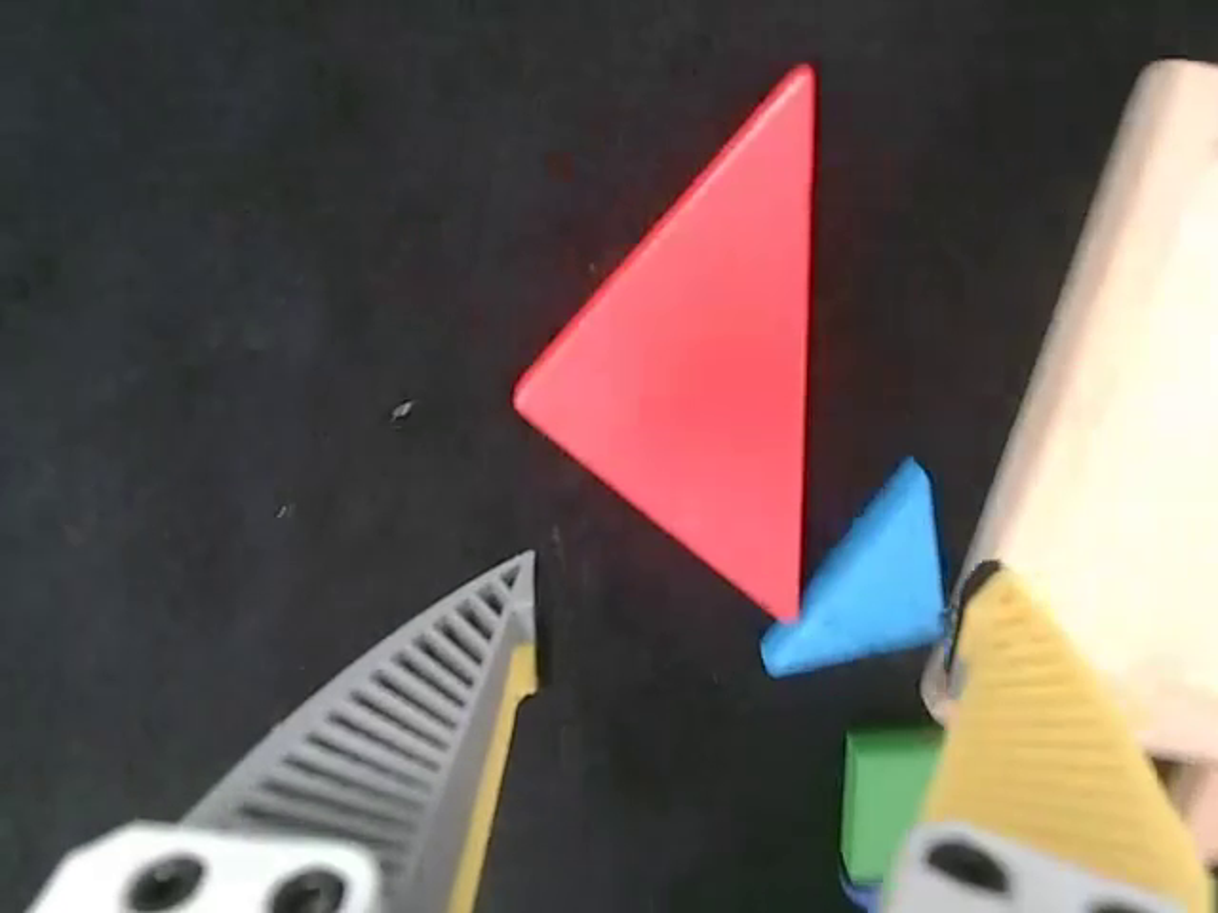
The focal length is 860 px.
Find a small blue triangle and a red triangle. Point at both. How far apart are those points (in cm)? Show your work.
Small blue triangle: at (872, 600), depth ≈ 15.9 cm
Red triangle: at (670, 388), depth ≈ 14.3 cm
Gap across the image ≈ 5.4 cm
Depth gap = 15.9 - 14.3 = 1.6 cm
Total distance = sqrt(gap across the image^2 + depth gap^2) = sqrt(5.4^2 + 1.6^2) = 5.6 cm
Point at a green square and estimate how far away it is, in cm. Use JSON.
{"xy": [889, 765], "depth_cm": 17.4}
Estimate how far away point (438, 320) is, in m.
0.146
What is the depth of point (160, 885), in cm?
7.1
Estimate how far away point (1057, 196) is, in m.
0.137
